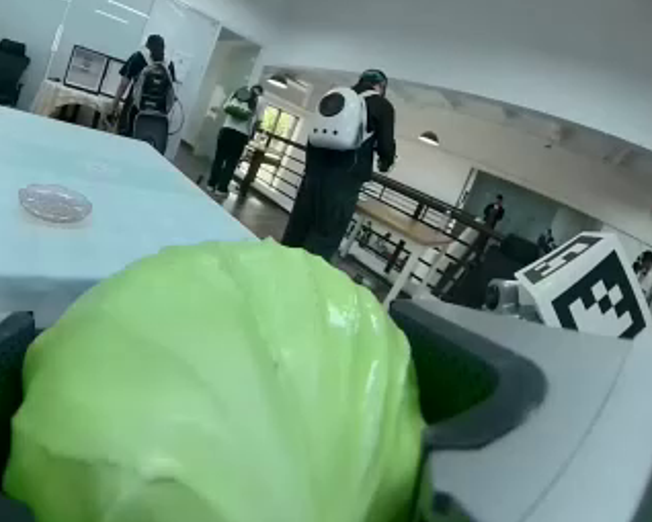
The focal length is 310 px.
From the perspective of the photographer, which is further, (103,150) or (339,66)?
(339,66)

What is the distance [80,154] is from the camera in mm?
765

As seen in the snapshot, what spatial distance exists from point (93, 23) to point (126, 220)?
154.88 inches

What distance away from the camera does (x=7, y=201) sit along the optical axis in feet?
1.270

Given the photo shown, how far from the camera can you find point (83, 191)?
592 mm

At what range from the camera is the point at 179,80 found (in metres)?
3.646

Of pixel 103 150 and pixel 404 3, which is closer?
pixel 103 150

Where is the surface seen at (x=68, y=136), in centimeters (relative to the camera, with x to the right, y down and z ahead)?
(-97.8, -44.5, 84.5)

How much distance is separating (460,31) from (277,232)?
3181 millimetres

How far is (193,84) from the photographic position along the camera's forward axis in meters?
3.856

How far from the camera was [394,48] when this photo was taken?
3.437 meters

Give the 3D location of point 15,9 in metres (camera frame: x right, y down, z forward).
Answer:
(-3.256, -2.651, 1.440)

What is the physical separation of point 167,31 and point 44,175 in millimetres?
4128

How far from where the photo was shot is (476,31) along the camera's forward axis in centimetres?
290.7

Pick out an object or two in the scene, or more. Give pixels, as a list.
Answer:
- cabbage [218, 437]

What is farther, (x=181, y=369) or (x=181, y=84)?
(x=181, y=84)

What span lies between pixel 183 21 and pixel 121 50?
41.69 inches

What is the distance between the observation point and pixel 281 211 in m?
4.688
